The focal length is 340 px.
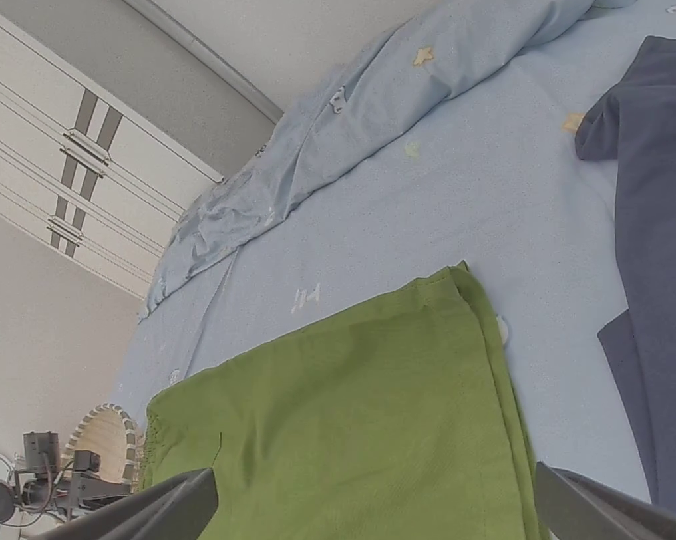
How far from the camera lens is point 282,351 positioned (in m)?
0.273

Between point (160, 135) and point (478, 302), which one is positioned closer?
point (478, 302)

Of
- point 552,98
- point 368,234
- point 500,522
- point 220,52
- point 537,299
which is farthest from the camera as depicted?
point 220,52

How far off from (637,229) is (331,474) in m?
0.257

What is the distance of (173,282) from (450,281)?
3.173 feet

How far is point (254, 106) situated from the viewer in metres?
1.600

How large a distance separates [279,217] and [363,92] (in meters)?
0.256

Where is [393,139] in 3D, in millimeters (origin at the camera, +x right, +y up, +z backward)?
(77, 188, -477)

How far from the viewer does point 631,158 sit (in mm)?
170

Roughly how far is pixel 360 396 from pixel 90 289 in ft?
9.151

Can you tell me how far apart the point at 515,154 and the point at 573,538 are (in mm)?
299

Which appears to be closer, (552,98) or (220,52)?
(552,98)

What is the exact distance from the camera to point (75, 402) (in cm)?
231.3

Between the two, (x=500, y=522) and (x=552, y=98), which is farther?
(x=552, y=98)

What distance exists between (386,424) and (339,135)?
1.452 ft

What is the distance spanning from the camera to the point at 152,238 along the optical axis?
1774 millimetres

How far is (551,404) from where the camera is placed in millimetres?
157

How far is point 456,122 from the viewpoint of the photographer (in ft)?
1.259

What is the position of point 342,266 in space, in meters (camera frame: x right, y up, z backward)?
(0.005, 0.004, -0.387)

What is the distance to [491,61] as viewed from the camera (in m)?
0.374

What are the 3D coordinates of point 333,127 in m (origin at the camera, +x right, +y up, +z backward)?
(-0.010, 0.232, -0.545)

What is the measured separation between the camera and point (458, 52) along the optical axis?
390 millimetres

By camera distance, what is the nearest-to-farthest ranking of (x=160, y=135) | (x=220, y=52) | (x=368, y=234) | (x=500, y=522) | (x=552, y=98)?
(x=500, y=522) < (x=552, y=98) < (x=368, y=234) < (x=160, y=135) < (x=220, y=52)
